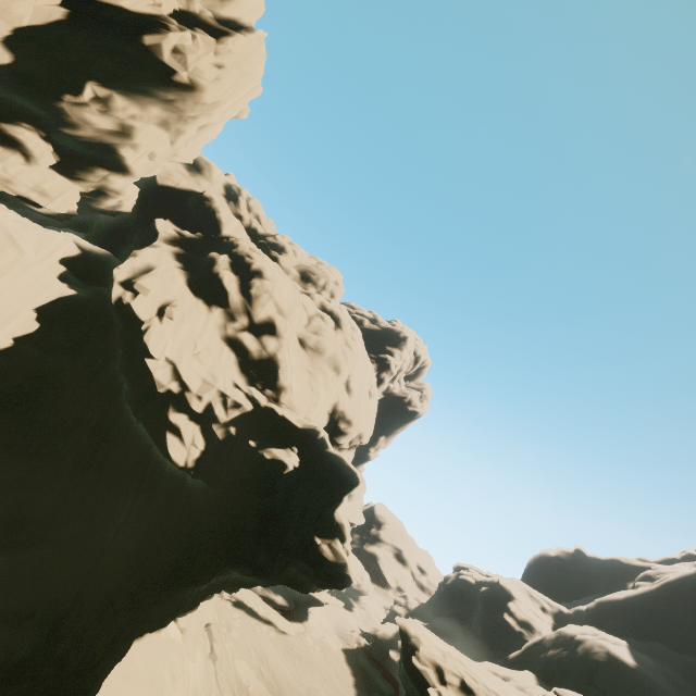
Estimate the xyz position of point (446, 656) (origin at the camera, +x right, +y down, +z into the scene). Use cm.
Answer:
(602, 1885, 2128)

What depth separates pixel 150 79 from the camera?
2039 centimetres

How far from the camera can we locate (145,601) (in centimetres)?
1521

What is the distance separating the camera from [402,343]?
186 feet

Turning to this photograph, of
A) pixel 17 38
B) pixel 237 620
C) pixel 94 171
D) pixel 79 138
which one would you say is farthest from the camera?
pixel 237 620

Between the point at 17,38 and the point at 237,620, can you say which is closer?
the point at 17,38

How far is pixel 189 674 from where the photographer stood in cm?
3009

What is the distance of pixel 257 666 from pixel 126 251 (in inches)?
1679

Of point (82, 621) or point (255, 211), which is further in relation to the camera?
point (255, 211)

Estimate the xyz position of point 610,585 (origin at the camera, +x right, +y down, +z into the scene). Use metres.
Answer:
(42.95, 38.86, 56.91)

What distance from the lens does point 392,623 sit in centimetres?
4997

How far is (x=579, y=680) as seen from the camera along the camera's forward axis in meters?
34.1

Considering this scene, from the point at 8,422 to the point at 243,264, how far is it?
1951cm

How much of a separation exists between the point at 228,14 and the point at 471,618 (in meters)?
74.1

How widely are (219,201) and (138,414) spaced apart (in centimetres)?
2732

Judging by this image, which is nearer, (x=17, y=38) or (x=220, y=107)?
(x=17, y=38)

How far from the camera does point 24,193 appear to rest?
73.9 ft

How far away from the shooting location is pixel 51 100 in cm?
2023

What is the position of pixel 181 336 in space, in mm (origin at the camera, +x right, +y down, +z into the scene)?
(-9526, -652, 19859)

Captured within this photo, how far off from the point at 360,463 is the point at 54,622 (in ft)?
182

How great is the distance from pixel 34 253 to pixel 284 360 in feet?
45.5

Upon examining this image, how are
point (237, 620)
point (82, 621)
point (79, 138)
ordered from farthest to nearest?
1. point (237, 620)
2. point (79, 138)
3. point (82, 621)

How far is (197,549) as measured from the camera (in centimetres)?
1698
